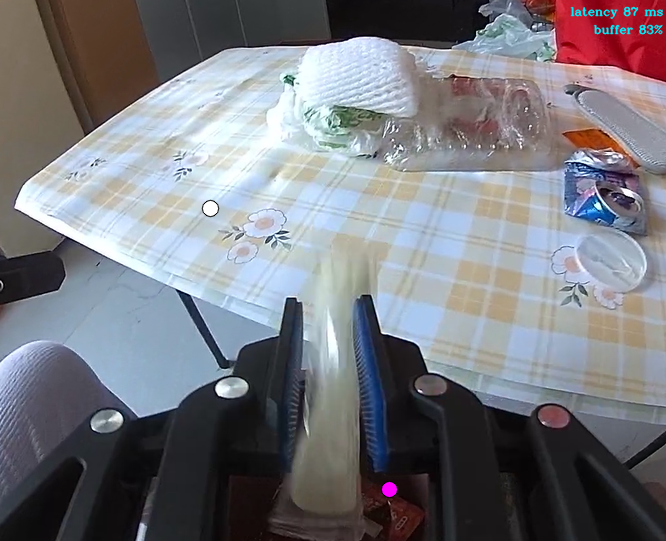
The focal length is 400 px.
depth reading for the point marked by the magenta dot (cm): 42.2
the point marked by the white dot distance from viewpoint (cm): 38.6
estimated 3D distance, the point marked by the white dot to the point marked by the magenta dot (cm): 37.3
